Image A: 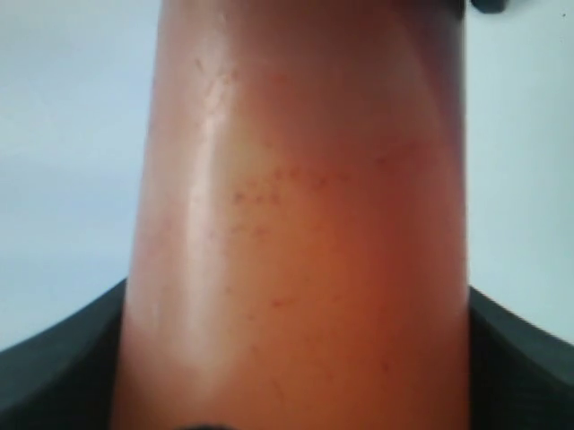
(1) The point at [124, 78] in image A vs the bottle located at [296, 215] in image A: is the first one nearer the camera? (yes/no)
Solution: No.
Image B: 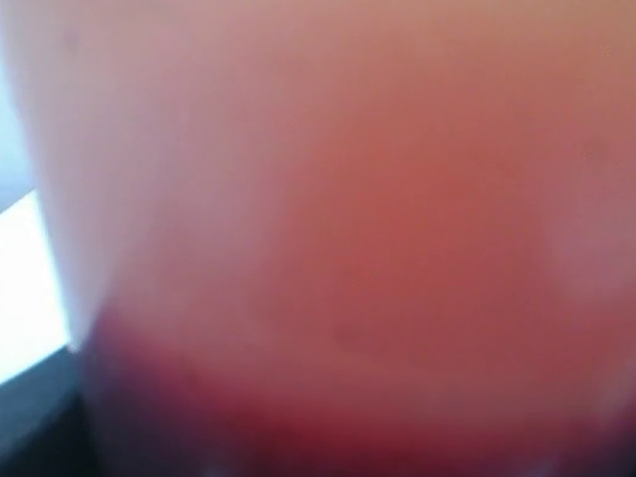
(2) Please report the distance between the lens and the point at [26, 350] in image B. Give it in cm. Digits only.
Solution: 30.2
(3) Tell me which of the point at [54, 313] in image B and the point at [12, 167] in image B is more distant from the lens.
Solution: point at [12, 167] in image B
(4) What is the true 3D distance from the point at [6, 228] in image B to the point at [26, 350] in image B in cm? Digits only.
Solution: 10.5
